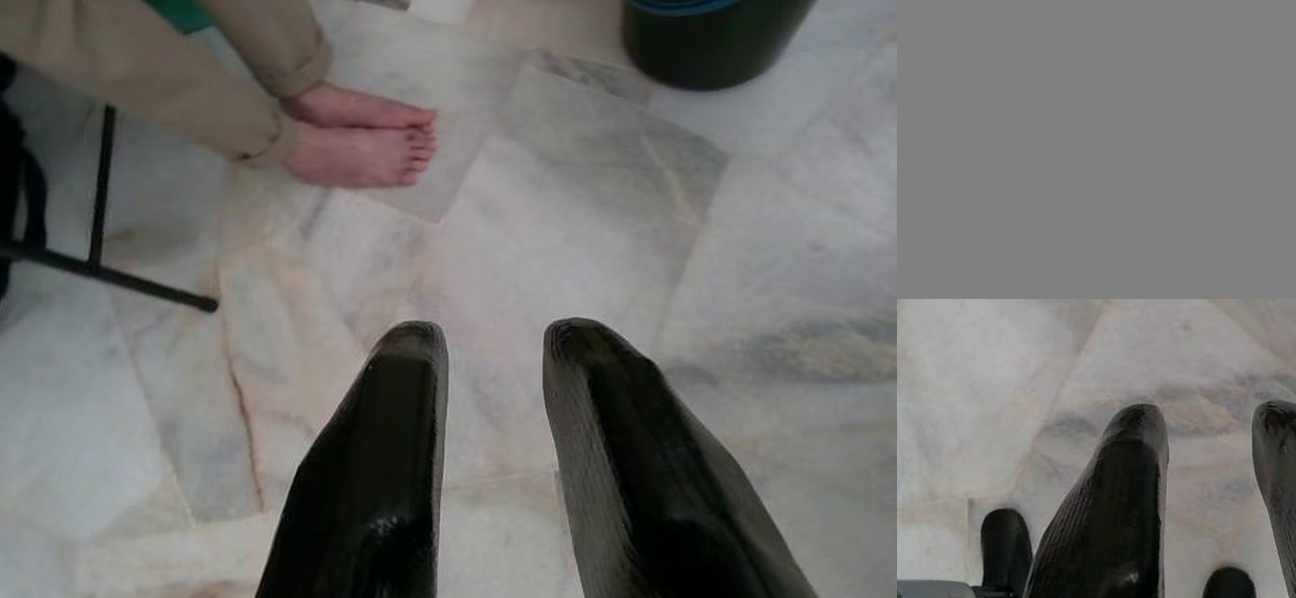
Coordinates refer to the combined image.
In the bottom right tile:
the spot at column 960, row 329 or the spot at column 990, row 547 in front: spot at column 990, row 547
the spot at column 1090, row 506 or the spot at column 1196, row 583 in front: spot at column 1090, row 506
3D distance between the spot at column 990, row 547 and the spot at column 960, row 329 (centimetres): 38
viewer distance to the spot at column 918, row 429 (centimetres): 79
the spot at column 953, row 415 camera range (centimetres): 78
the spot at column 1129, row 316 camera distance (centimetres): 72
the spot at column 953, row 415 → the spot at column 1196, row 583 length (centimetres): 45
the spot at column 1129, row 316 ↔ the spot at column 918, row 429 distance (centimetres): 38
